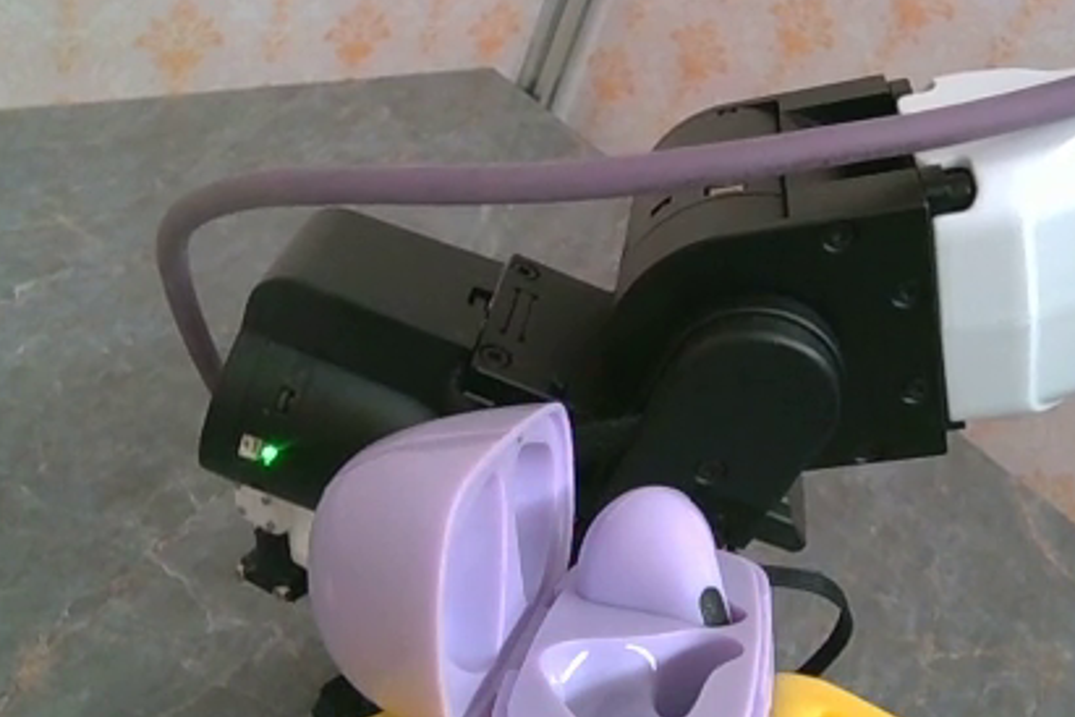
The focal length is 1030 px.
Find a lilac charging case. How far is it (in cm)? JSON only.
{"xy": [618, 707], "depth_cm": 8.3}
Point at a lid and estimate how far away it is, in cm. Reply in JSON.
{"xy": [438, 545], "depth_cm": 7.0}
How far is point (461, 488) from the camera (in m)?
0.07
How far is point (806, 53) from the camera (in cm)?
78.6
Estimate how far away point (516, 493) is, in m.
0.09
